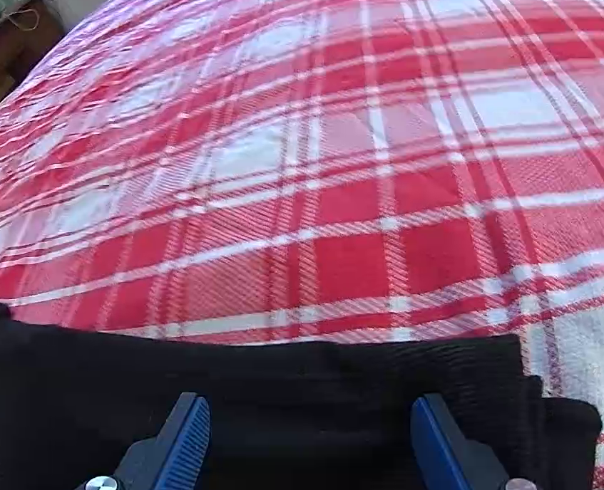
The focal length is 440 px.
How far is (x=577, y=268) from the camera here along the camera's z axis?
0.136 meters

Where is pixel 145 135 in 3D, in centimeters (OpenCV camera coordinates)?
(-13.7, -9.9, 36.3)

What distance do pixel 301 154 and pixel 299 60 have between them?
0.126 meters

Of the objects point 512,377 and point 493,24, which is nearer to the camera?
point 512,377

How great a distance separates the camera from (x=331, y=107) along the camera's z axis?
0.913 ft

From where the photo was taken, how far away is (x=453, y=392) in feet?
0.360

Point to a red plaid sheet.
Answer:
(446,117)

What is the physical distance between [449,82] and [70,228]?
30.3cm

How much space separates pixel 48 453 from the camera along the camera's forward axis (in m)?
0.141

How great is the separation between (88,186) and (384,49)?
0.271 m

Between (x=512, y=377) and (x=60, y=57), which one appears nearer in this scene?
(x=512, y=377)

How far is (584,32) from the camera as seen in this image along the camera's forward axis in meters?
0.249

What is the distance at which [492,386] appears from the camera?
0.106m

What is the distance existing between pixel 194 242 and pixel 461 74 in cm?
19.8

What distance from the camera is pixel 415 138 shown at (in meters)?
0.231

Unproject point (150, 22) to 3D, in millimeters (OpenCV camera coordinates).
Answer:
(-262, -394, 662)

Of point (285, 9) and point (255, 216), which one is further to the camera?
point (285, 9)

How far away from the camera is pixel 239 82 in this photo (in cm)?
35.4
